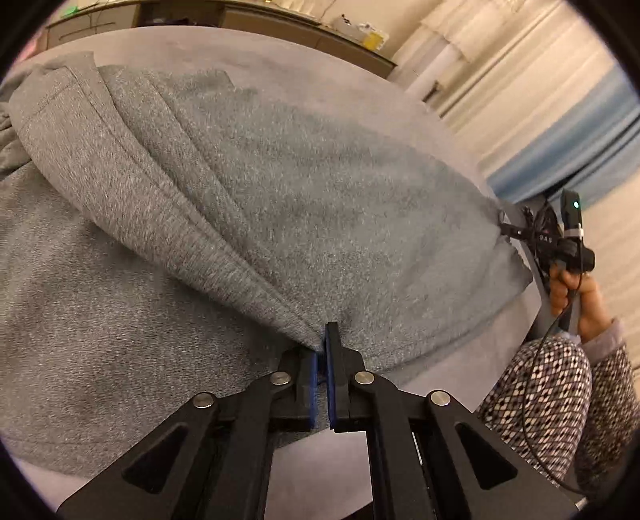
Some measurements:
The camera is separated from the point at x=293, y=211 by 154 mm.
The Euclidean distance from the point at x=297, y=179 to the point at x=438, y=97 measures 2064 mm.
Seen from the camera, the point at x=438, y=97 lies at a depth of 1438 mm.
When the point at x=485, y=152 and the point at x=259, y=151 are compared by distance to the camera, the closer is the point at x=259, y=151.
